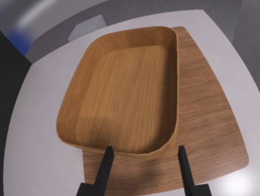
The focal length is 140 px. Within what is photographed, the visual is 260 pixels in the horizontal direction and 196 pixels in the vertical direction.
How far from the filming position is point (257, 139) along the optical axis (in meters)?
0.166

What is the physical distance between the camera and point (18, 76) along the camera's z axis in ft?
1.851

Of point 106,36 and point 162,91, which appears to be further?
point 106,36

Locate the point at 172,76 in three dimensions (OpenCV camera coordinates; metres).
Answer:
(0.093, -0.048, 0.292)

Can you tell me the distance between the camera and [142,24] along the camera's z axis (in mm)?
457

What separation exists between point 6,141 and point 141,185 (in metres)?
0.641

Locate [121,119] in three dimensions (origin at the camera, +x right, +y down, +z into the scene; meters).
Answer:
(-0.017, 0.044, 0.278)

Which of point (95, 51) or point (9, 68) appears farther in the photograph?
point (9, 68)

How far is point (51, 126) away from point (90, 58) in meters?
0.221

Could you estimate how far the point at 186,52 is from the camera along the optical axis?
0.322 m

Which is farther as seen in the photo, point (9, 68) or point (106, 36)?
point (9, 68)

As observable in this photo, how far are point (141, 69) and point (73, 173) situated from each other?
0.293m

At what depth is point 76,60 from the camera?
46.5 cm

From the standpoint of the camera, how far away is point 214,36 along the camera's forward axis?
327mm

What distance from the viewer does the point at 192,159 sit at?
0.648ft

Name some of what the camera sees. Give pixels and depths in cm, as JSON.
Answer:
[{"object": "bin", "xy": [125, 95], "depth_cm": 30.7}]

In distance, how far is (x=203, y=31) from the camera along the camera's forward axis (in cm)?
35.1

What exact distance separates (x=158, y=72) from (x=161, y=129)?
13.8cm
